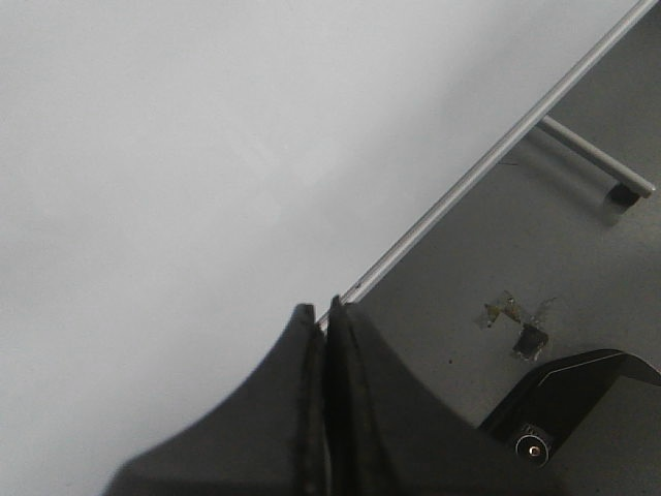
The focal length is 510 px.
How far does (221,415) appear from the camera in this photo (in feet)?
0.242

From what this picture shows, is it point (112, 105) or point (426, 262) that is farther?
point (426, 262)

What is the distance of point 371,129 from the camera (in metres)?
0.384

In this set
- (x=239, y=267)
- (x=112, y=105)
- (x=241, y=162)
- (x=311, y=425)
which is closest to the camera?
(x=311, y=425)

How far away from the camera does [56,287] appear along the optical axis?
0.297 m

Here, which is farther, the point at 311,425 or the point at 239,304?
the point at 239,304

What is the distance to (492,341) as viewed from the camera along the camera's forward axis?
1055 mm

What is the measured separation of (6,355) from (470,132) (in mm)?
379

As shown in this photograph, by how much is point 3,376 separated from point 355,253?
252 mm

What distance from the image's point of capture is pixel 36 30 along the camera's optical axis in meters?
0.252

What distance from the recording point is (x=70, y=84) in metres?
0.268

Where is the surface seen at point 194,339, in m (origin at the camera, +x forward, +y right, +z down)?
(0.360, -0.097, 0.081)

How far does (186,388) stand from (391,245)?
20.1 centimetres

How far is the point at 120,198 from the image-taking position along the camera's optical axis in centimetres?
30.0

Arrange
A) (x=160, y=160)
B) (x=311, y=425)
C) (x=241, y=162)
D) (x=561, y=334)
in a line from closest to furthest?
(x=311, y=425)
(x=160, y=160)
(x=241, y=162)
(x=561, y=334)

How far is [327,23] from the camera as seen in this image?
0.334 metres

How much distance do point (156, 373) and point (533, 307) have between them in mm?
924

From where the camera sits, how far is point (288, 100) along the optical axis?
338 mm

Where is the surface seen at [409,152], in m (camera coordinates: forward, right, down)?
(0.414, 0.064, -0.059)

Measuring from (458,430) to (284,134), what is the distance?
0.293 metres

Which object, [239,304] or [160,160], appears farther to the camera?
[239,304]

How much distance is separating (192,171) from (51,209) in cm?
8.1

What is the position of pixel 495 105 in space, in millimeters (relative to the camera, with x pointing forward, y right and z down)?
(452, 145, -106)
